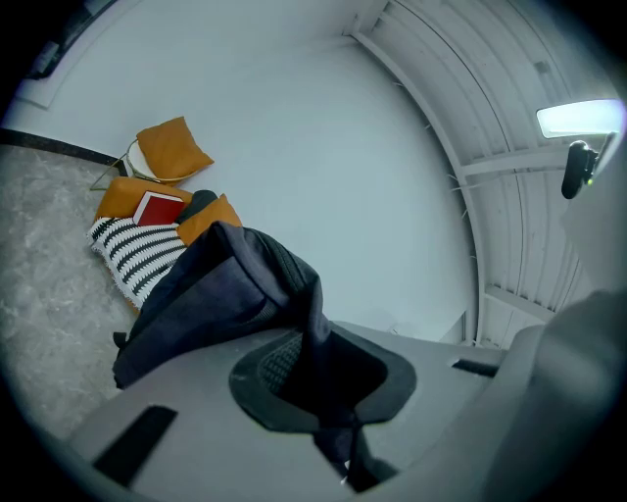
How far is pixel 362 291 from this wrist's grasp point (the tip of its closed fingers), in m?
1.294

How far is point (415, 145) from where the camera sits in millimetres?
1119

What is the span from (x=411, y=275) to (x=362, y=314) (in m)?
0.656

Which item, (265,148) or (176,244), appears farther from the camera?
(265,148)

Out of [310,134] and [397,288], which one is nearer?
[310,134]

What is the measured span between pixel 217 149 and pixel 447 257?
2545 mm

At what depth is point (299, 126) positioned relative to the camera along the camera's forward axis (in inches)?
37.14

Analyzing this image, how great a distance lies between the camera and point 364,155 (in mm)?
1074

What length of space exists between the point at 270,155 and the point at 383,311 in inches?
68.30

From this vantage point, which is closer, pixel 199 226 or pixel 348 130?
pixel 199 226

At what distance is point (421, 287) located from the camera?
143.2cm

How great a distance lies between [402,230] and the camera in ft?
4.113

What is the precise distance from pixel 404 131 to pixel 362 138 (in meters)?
0.507

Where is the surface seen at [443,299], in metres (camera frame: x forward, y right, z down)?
(1.564, 1.734, 0.661)

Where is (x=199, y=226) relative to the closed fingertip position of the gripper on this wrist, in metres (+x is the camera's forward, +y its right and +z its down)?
(0.648, -0.704, -0.196)

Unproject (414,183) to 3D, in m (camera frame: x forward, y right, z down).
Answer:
(1.191, 0.965, -0.642)

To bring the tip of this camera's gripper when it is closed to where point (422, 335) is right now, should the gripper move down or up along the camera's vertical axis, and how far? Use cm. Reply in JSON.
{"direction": "down", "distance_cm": 114.4}

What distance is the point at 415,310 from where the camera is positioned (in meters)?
1.481

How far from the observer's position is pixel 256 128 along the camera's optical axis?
34.91 inches

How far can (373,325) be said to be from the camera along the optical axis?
1387 millimetres

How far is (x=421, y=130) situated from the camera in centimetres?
109.5

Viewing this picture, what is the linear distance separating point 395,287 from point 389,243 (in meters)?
0.468

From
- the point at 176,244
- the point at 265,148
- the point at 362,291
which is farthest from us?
the point at 362,291

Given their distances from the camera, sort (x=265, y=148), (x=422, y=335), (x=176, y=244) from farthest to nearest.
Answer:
(x=422, y=335) → (x=265, y=148) → (x=176, y=244)

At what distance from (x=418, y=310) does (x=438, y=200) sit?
1282mm

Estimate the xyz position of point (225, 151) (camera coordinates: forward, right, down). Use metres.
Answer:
(0.883, -0.660, -0.739)

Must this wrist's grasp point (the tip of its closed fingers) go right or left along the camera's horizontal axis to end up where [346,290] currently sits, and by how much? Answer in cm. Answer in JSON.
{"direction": "right", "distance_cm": 27.1}
